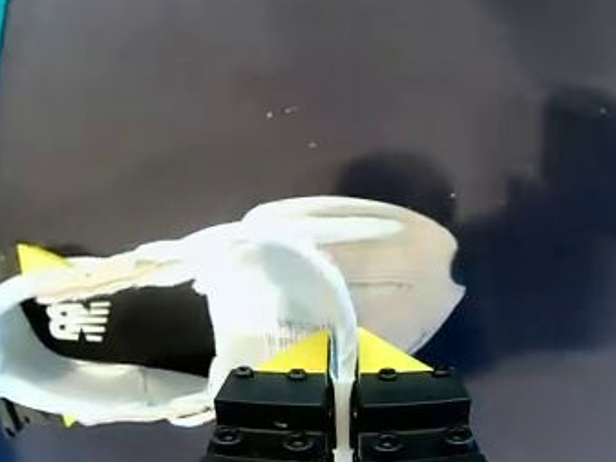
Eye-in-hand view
Along the optical axis, what's the offset from the spot at pixel column 562, row 336 to the spot at pixel column 39, row 132? No need to be exact.
3 cm
What's the 3D distance the spot at pixel column 103, row 402 to the spot at pixel column 509, row 4? No need to be exact.
37 cm
what's the real distance the spot at pixel column 240, row 83 to the spot at pixel column 446, row 46
No need to be exact.
13 cm
Which object has the greater depth, the spot at pixel column 103, row 402 or the spot at pixel column 240, row 83?
the spot at pixel column 240, row 83
What distance is the spot at pixel column 509, row 4 from the camera at? No need to be exact.
21 cm
From this vantage point, how far off is the spot at pixel column 446, row 46? No need to be exact.
21 cm
How much distance separates the camera from the spot at pixel column 573, row 207? No need to be exact.
21 cm
